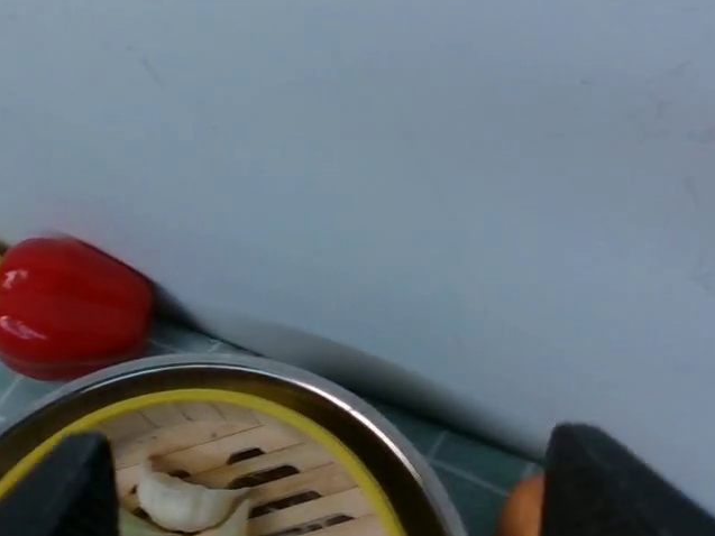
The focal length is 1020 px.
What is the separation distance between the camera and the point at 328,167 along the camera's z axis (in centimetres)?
37.9

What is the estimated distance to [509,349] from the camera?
17.62 inches

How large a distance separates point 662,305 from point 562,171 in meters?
0.08

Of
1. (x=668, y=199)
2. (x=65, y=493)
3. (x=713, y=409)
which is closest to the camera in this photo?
(x=65, y=493)

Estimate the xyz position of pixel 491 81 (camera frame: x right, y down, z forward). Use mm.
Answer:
(39, -55, 299)

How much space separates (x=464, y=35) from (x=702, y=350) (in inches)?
6.70

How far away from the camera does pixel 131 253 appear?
51.9cm

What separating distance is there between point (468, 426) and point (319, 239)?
0.16 m

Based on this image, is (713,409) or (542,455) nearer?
(713,409)

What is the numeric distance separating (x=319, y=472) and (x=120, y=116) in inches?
6.64

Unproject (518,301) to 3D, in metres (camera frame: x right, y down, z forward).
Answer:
(0.063, 0.013, 0.409)

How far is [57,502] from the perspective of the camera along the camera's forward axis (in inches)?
3.78

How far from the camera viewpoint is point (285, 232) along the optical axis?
0.44m

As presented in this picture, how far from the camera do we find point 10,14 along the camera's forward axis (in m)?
0.37

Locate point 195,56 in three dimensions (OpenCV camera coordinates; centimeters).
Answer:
(-5.6, -7.4, 34.9)

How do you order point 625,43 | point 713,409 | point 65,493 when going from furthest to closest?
point 713,409 > point 625,43 > point 65,493

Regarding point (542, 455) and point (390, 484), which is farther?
point (542, 455)

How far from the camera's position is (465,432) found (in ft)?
1.77

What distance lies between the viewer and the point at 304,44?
31.9cm

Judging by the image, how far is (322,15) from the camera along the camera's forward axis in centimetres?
30.2

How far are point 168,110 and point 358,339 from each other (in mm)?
164

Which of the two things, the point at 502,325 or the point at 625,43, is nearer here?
the point at 625,43

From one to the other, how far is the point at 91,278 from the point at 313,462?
0.588 feet
